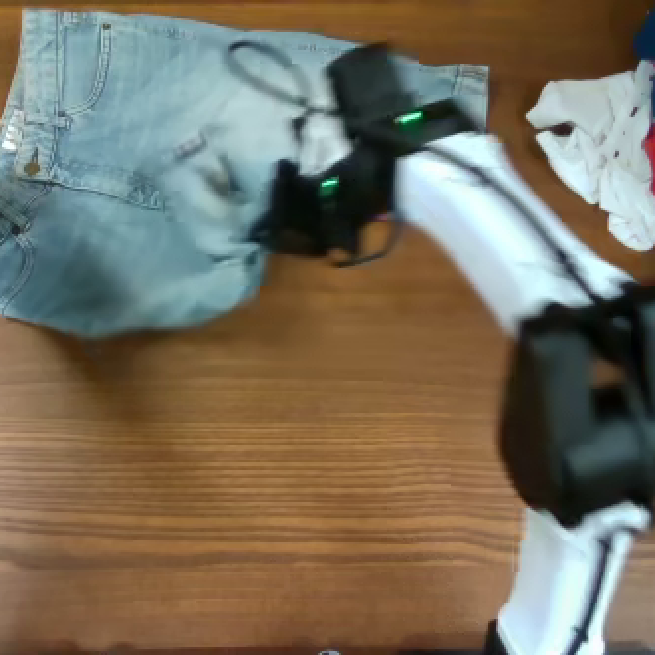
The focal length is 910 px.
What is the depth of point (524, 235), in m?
0.549
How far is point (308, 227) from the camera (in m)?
0.800
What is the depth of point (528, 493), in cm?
54.1
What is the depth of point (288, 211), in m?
0.790
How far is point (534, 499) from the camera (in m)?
0.534
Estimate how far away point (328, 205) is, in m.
0.771
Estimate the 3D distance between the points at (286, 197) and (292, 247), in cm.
5.1
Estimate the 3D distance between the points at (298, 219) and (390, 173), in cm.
14.3
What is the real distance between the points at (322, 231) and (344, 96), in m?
0.119
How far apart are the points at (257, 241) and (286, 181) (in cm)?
9.5
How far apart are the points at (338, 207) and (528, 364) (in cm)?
30.6
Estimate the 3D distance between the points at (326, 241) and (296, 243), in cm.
2.6
